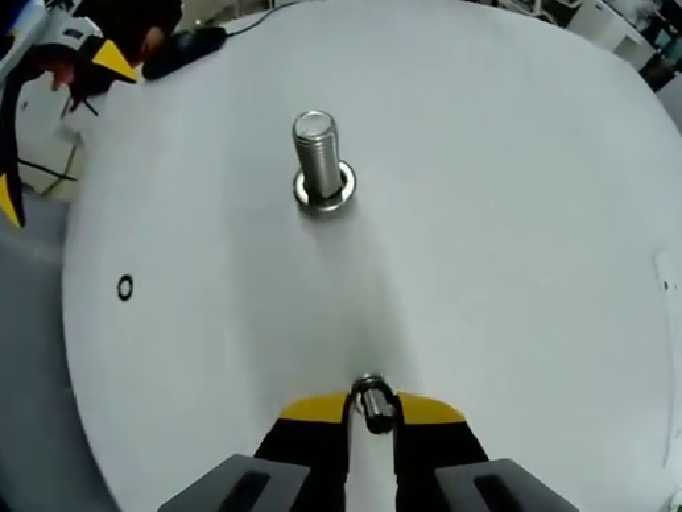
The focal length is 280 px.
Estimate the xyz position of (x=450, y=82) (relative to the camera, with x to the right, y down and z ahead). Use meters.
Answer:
(0.095, -0.159, 0.204)

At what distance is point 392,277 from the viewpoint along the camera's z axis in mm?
156

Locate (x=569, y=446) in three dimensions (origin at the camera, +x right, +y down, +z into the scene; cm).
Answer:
(16.3, 13.6, 11.4)

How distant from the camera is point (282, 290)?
0.512 ft

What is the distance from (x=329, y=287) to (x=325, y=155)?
0.238 ft

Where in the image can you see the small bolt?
[373,397]

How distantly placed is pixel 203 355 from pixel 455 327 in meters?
0.15

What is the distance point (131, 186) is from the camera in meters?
0.19

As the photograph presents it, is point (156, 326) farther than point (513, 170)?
No

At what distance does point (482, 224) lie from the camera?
0.535 feet

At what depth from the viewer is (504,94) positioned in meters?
0.20

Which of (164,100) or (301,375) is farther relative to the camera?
(164,100)

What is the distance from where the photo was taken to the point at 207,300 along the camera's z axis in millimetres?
156

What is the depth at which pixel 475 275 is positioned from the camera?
154 mm

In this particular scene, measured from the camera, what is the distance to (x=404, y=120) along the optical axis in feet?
0.62

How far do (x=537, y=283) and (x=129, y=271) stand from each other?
0.29 meters

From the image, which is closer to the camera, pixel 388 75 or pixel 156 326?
pixel 156 326

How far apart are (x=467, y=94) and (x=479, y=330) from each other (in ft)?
0.65
